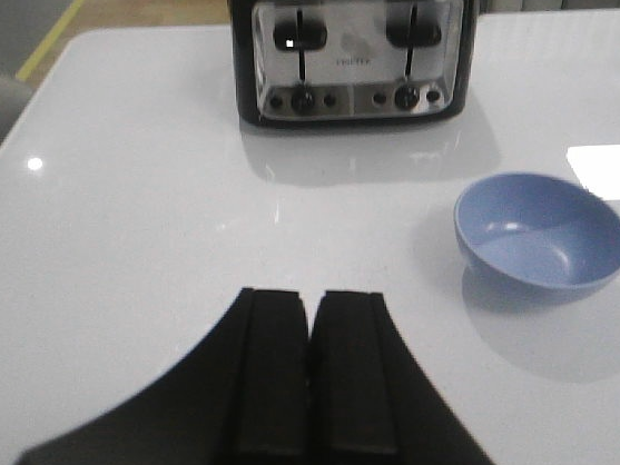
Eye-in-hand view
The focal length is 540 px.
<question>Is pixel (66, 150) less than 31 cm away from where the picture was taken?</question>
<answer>no</answer>
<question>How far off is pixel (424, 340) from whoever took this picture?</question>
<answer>43.4 cm from the camera.</answer>
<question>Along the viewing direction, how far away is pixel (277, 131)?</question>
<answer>Depth: 63.9 cm.</answer>
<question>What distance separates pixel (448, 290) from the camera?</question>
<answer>46.9 cm from the camera.</answer>
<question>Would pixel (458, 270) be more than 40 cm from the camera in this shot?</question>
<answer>yes</answer>
